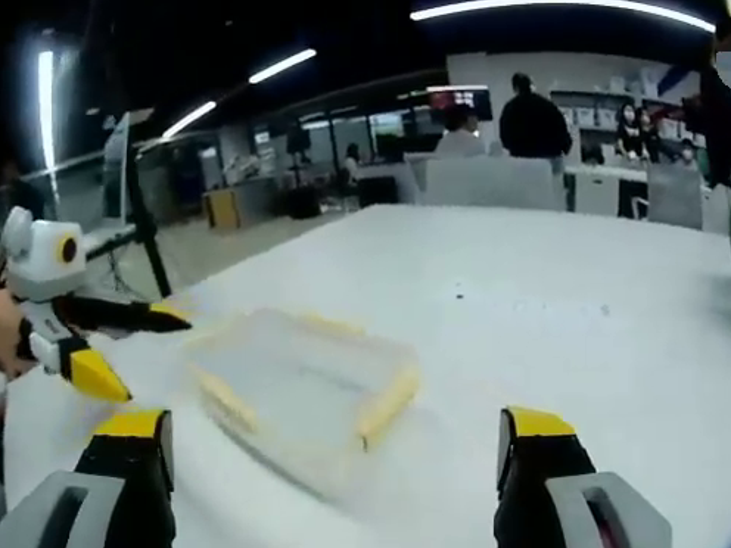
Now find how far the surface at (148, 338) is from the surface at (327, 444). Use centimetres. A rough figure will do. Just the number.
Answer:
35
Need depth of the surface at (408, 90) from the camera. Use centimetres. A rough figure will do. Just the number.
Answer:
426
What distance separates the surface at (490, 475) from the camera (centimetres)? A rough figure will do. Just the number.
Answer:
17
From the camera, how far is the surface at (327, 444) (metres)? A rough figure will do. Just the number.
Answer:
0.22
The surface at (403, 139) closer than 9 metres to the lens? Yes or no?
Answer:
yes
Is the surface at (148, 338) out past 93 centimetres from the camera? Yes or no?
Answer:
no
